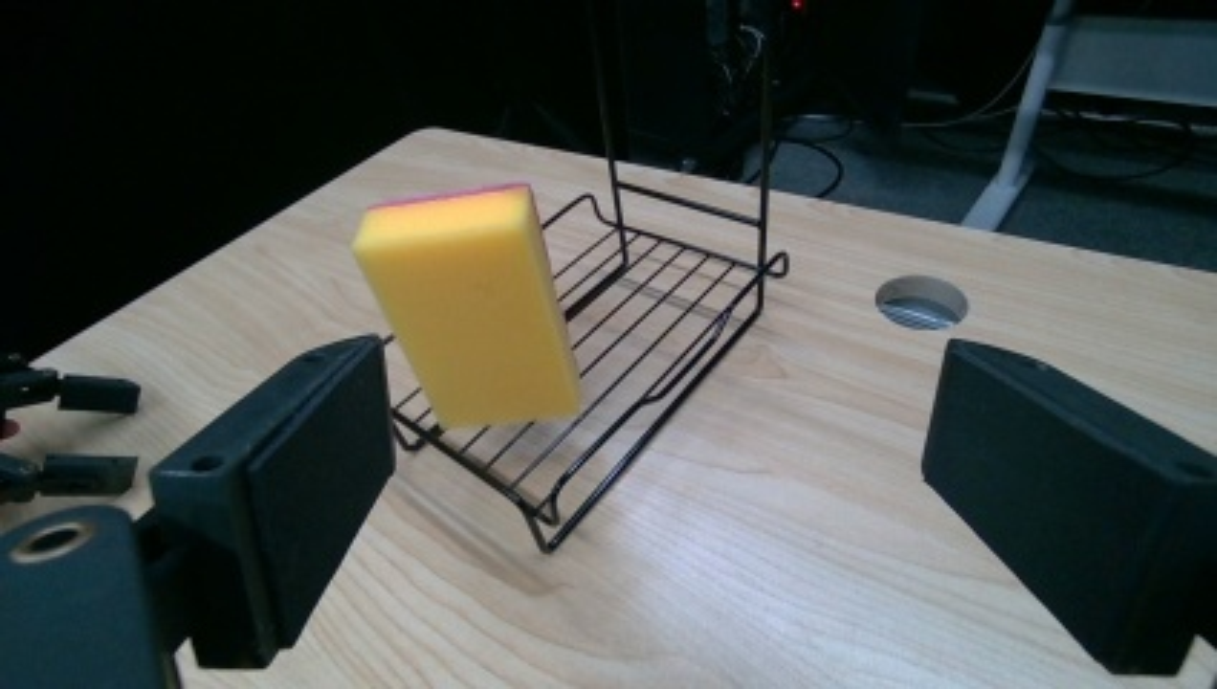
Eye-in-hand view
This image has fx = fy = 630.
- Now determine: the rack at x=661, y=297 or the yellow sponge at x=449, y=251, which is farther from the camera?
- The rack.
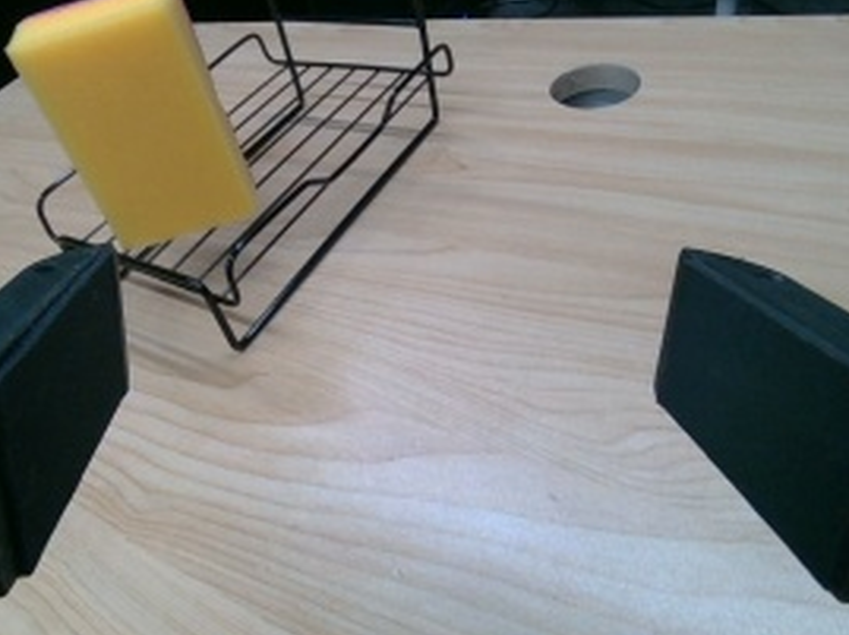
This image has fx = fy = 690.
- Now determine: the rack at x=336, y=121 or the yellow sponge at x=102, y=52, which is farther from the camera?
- The rack.
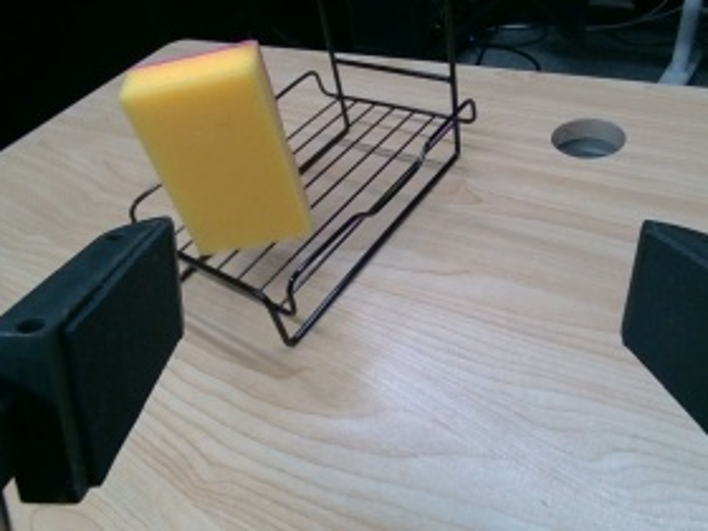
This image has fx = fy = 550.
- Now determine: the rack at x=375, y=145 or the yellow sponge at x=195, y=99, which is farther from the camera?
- The rack.
